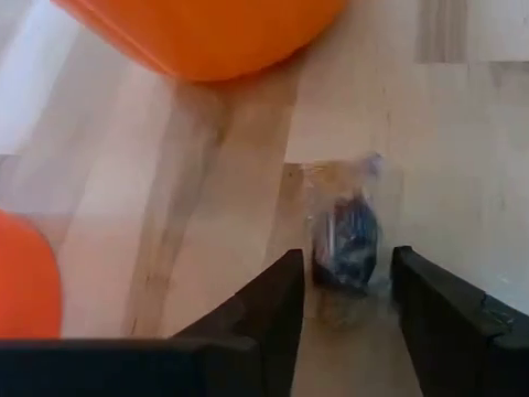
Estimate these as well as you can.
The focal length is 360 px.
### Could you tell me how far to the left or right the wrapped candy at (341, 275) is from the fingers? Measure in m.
left: 0.003

